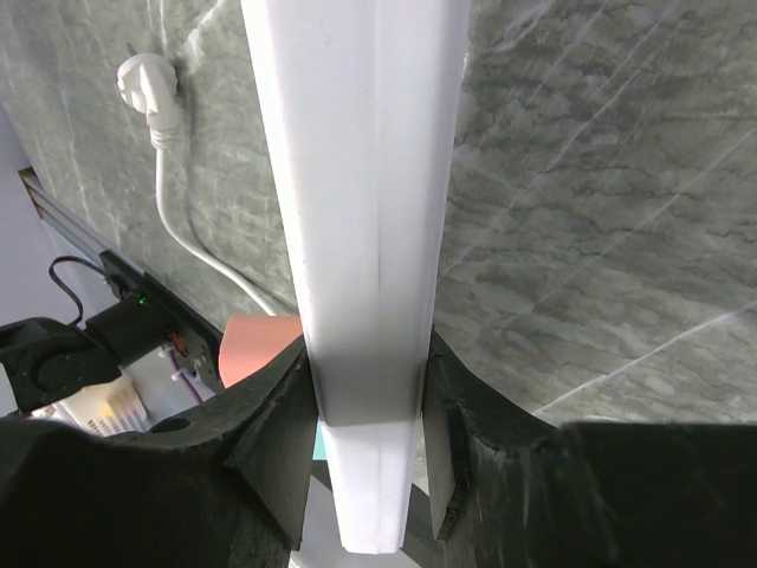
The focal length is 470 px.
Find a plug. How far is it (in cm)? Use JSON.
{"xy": [146, 83], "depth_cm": 25.7}
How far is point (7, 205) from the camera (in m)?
0.606
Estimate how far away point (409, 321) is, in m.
0.103
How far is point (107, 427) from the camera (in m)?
0.827
